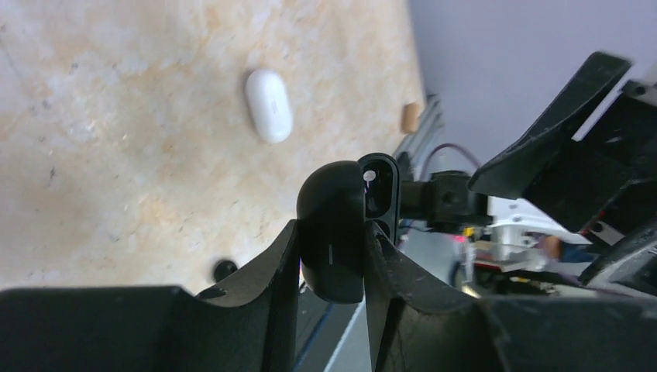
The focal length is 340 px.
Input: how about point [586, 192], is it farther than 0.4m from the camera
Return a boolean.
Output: False
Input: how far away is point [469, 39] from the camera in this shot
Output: Approximately 0.630m
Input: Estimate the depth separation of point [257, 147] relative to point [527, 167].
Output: Approximately 0.113m
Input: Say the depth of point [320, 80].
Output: Approximately 0.393m
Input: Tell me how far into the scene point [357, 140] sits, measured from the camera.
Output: Approximately 0.470m
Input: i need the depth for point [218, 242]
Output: Approximately 0.286m
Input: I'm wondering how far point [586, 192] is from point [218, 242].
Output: Approximately 0.273m
